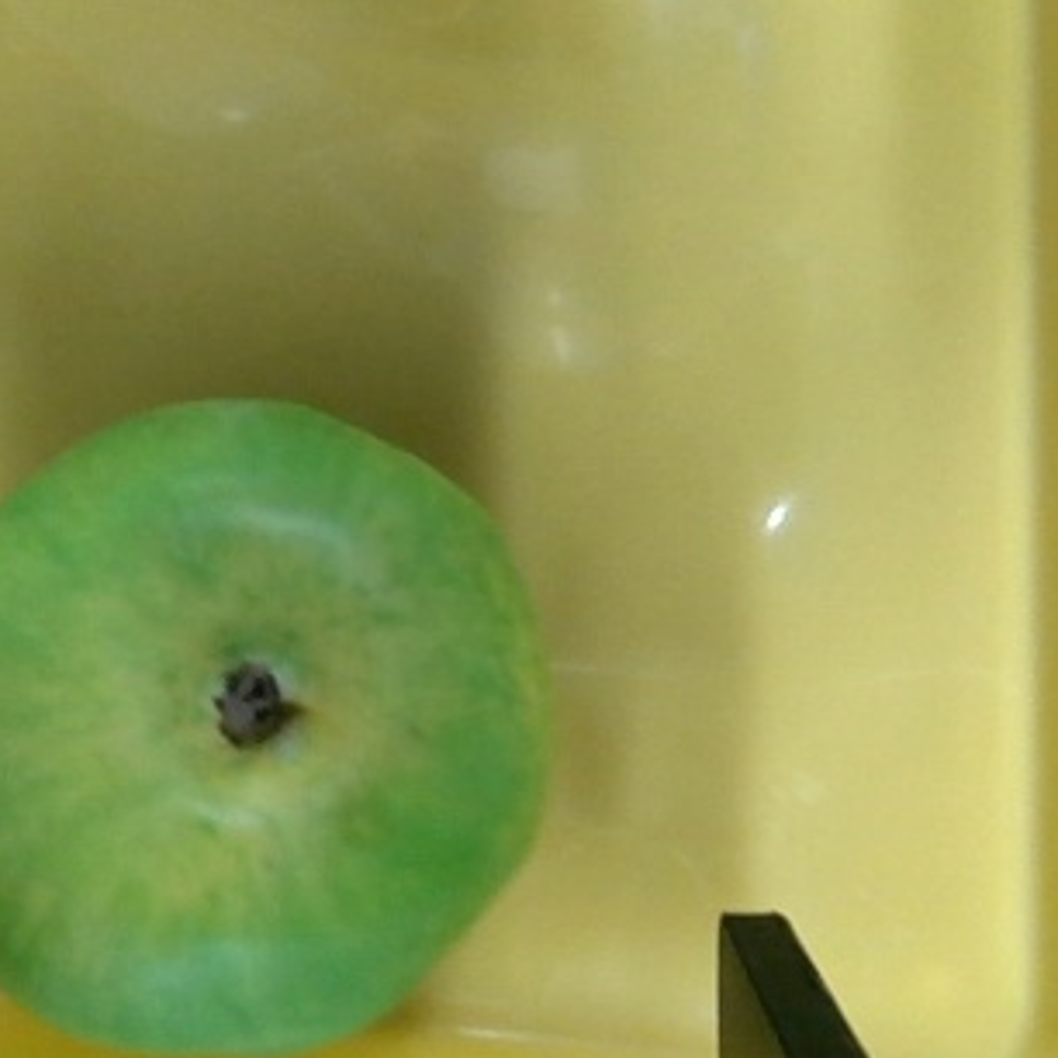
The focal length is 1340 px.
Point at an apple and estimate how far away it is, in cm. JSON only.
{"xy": [223, 686], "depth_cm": 13.9}
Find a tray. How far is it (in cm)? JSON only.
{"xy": [675, 74], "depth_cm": 23.0}
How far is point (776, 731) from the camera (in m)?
0.198
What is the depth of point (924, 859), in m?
0.194
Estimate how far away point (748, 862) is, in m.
0.193
